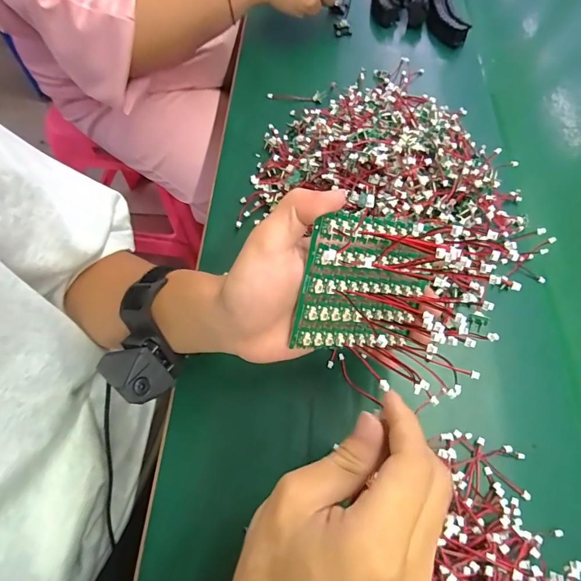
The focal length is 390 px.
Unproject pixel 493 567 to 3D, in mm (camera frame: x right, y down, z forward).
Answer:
(114, 156, 220)

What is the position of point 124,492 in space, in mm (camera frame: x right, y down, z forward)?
(-154, 188, 365)

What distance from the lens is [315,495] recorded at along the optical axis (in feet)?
0.58

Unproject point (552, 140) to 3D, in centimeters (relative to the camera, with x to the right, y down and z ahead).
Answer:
(41.8, -23.8, 62.4)

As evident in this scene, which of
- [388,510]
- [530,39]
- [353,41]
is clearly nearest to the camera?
[388,510]

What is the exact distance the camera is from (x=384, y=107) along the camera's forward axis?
38.5 cm

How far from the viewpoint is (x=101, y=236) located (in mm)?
315

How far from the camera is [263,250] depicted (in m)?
0.21

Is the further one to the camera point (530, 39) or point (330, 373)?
point (530, 39)

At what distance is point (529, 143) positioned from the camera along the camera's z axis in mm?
644

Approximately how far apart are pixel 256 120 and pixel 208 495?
1.232ft

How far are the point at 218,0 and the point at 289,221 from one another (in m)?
0.41

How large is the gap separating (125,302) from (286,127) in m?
0.27

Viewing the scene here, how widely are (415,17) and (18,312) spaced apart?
562 millimetres

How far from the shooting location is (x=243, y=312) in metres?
0.22

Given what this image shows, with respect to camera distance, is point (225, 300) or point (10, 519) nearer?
point (225, 300)

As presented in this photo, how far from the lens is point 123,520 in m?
0.36

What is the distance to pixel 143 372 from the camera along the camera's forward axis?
0.25m

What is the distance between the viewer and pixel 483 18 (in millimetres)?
758

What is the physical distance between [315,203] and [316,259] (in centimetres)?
3.3

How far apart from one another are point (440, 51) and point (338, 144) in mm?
260

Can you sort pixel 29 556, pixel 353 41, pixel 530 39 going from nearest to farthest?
pixel 29 556
pixel 353 41
pixel 530 39

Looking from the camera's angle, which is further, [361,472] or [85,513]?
[85,513]
